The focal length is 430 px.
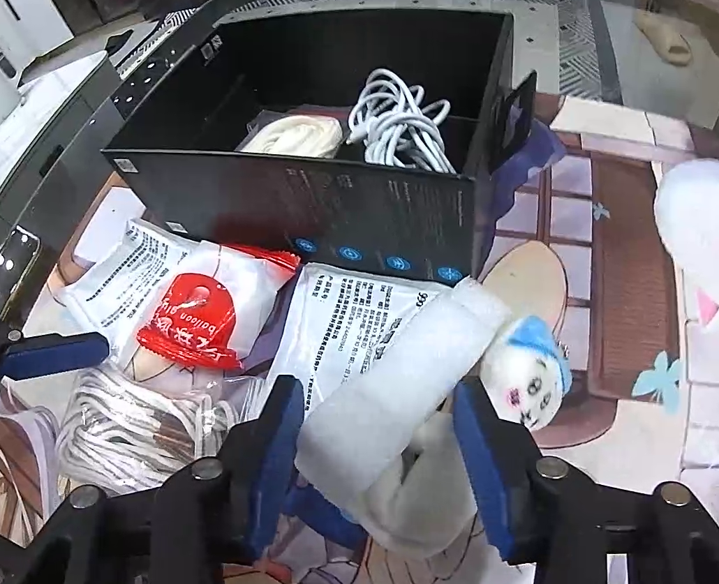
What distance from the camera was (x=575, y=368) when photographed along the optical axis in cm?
15.4

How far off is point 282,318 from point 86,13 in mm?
2899

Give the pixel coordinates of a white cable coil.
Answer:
(403,124)

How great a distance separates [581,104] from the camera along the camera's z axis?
224 mm

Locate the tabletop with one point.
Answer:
[707,30]

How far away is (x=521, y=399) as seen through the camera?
120 mm

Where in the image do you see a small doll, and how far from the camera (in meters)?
(525, 379), 0.121 meters

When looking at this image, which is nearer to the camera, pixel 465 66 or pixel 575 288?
pixel 575 288

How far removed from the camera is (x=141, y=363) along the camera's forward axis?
19.9 centimetres

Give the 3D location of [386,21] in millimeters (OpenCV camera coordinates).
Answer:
(13, -139, 189)

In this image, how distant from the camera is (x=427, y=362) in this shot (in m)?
0.130

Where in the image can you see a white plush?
(714, 253)

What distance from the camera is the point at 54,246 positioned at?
0.891 feet

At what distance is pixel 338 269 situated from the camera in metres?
0.194

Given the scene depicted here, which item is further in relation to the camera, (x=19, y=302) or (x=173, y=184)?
(x=19, y=302)

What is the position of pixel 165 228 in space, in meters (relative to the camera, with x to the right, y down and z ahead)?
(-0.111, -0.035, 0.225)

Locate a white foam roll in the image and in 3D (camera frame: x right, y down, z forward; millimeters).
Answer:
(393, 393), at (10, 30, 125)

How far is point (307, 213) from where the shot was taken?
164mm

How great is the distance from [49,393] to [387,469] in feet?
0.696

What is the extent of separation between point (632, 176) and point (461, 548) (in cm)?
19.9

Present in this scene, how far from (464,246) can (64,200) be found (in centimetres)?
35.8

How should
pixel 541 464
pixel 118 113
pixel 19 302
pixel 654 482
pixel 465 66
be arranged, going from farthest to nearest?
pixel 118 113, pixel 19 302, pixel 465 66, pixel 654 482, pixel 541 464

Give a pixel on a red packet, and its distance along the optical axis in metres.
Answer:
[194,323], 0.177 metres
